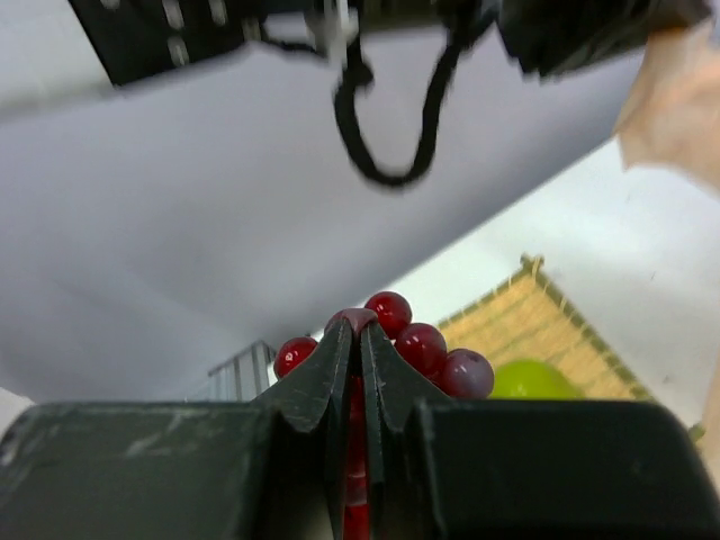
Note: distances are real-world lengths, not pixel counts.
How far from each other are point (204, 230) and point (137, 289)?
0.113 m

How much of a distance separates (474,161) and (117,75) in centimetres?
50.2

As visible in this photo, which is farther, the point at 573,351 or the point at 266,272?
the point at 266,272

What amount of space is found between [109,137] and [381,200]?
31.2 cm

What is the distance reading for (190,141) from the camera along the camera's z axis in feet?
1.535

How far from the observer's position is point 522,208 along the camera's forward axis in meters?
0.532

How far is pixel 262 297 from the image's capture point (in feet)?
1.944

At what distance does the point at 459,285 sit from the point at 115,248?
393mm

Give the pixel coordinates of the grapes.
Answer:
[424, 343]

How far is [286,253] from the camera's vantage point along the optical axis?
57.0 centimetres

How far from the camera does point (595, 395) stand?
0.334 meters

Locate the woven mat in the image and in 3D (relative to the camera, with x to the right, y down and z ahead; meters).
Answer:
(551,320), at (0.176, 0.047, 0.397)

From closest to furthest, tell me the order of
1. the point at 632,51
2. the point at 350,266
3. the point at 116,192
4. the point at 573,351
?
the point at 632,51, the point at 573,351, the point at 116,192, the point at 350,266

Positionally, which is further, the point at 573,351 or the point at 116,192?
the point at 116,192

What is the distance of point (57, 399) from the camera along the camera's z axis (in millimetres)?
588

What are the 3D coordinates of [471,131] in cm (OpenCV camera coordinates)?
(14.6, -17.3, 55.7)

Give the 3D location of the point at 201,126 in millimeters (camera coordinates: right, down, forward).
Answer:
(-162, -149, 464)

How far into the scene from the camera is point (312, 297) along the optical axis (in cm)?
61.4

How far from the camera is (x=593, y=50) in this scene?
0.696 feet
